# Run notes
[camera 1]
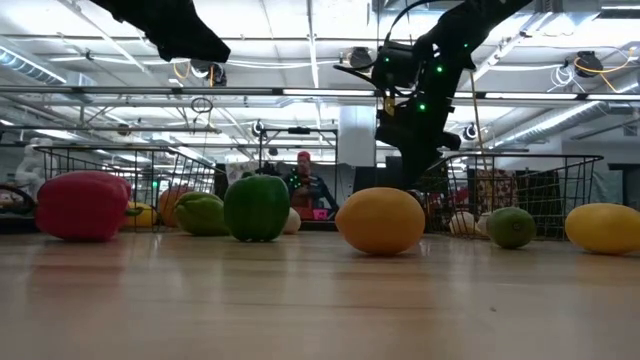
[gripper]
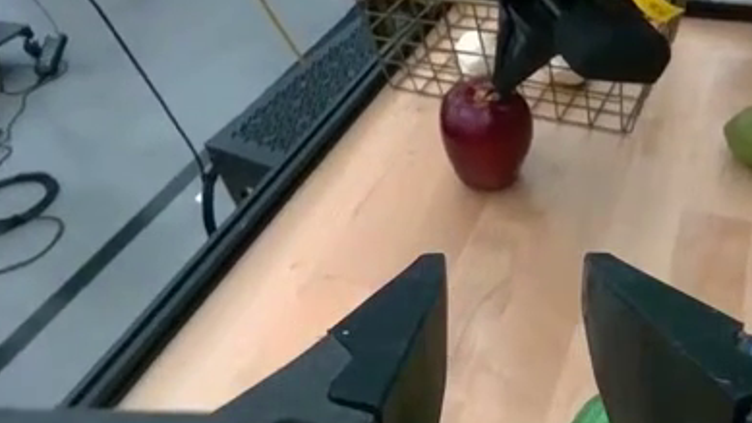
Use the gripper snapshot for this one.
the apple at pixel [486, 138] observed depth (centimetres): 45.1
